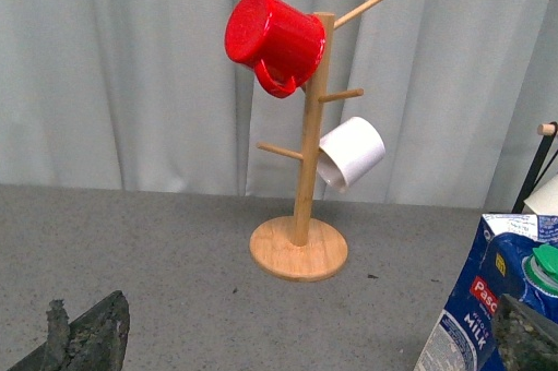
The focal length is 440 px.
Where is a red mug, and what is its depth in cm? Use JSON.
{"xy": [270, 35], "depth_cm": 36.8}
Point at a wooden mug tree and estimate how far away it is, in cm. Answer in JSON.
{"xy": [304, 178], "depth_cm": 51.0}
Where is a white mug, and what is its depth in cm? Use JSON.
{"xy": [352, 152], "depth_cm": 49.5}
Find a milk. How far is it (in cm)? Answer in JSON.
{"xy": [473, 328], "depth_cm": 31.6}
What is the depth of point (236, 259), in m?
0.559
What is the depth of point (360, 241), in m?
0.608
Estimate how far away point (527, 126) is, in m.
0.644
